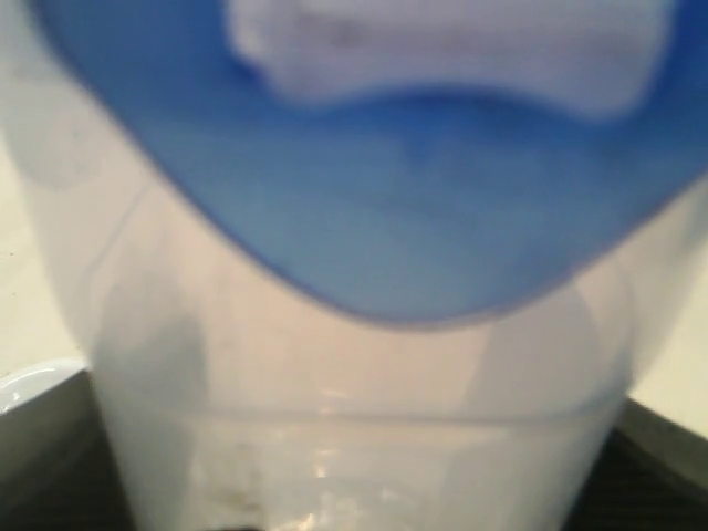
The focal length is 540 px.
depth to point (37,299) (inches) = 11.2
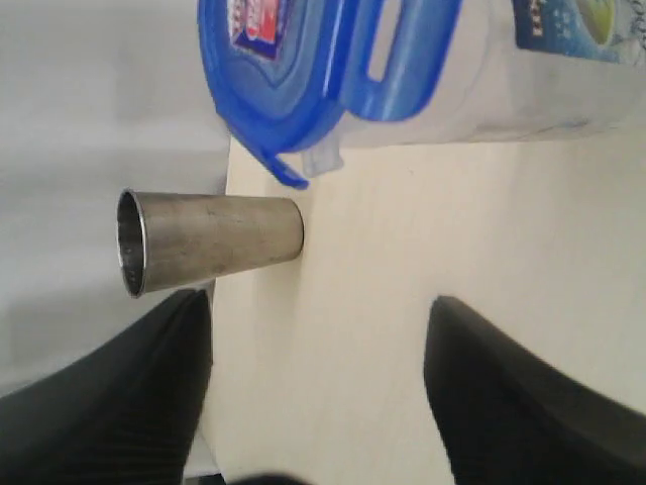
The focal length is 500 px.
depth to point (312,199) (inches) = 17.4
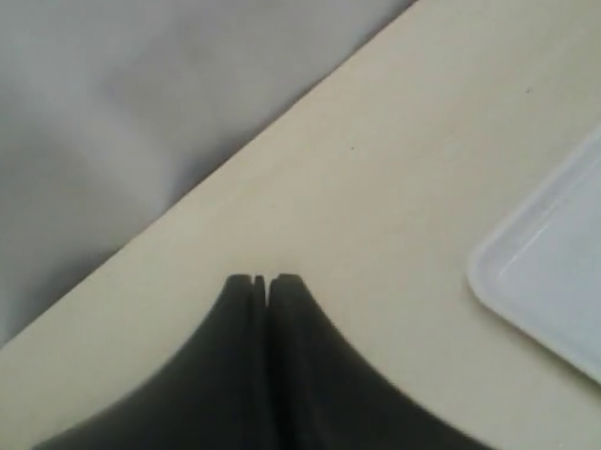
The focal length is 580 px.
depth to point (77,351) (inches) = 16.9
